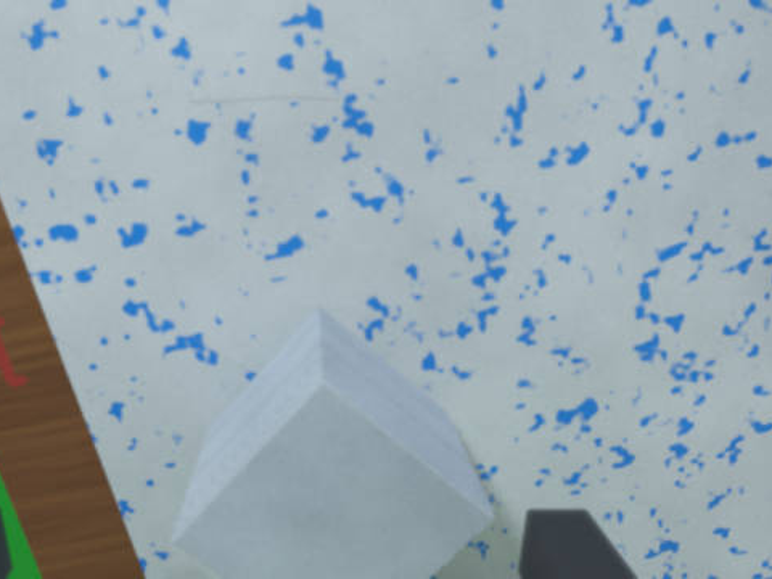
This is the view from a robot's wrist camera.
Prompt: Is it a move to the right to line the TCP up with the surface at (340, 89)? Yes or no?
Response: yes

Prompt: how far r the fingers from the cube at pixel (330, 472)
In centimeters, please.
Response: 1.4 centimeters, roughly.

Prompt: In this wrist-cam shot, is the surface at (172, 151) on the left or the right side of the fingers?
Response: I'd say left.

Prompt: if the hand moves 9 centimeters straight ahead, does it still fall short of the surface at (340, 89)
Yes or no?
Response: no

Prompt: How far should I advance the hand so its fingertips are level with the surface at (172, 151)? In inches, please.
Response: Roughly 1.8 inches.

